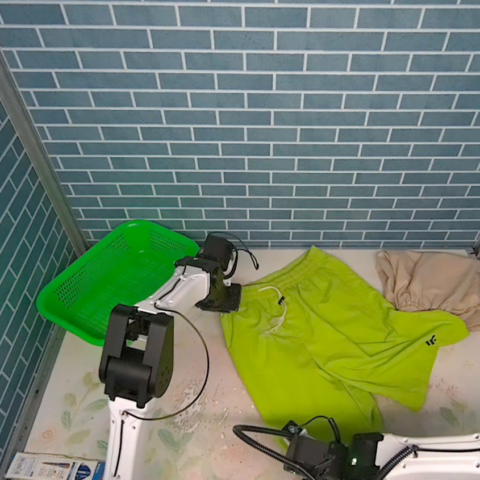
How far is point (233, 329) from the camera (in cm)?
102.8
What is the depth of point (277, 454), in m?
0.62
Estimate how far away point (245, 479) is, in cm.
83.7
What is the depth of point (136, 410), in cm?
61.7
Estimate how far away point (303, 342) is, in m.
1.02
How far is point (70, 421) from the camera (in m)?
0.92
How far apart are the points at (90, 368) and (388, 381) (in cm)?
70.4
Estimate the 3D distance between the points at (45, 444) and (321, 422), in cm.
59.0
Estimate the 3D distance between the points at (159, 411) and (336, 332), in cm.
45.5
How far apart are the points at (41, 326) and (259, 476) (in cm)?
67.1
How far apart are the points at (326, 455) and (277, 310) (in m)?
0.50
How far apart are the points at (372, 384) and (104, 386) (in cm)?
59.2
